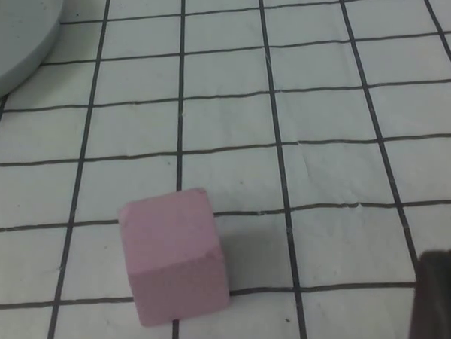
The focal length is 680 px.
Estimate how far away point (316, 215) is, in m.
0.296
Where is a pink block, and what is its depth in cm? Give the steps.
Position in the image: (169, 234)
Edge pixels: (160, 196), (187, 317)
Span in pixels = √((187 - 160)² + (317 - 196)²) = 124 px
Physical span ≈ 4.7 cm
Depth = focal length · physical span / span in pixels = 680 · 4.7 / 124 = 25.8 cm
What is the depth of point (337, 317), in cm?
25.9
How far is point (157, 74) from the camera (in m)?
0.378
